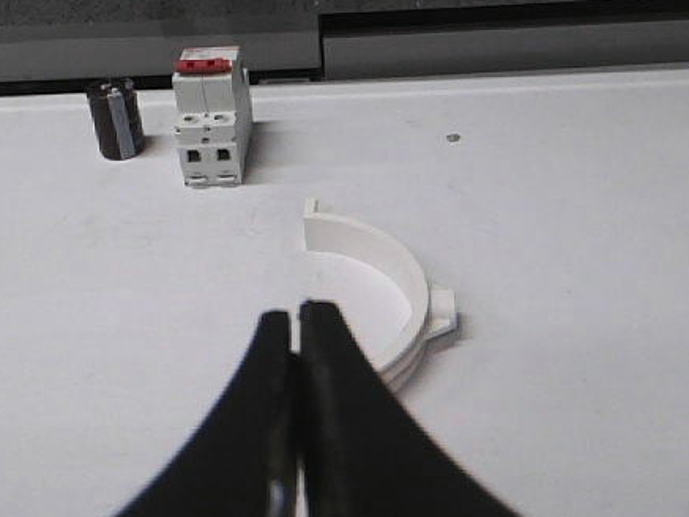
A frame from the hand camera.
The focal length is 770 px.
Is the dark cylinder thinner than 18 millimeters across? Write 1 for yes and 0 for no. Answer: 0
For horizontal centring in the photo, must the dark cylinder travel left or right? Answer: Right.
Hey, how would you shift the white breaker seen at (210, 78) so it ends up where the dark cylinder seen at (112, 98) is? Use the camera's left/right, up/down and forward/back. Answer: Left: 64 millimeters, down: 9 millimeters and forward: 36 millimeters.
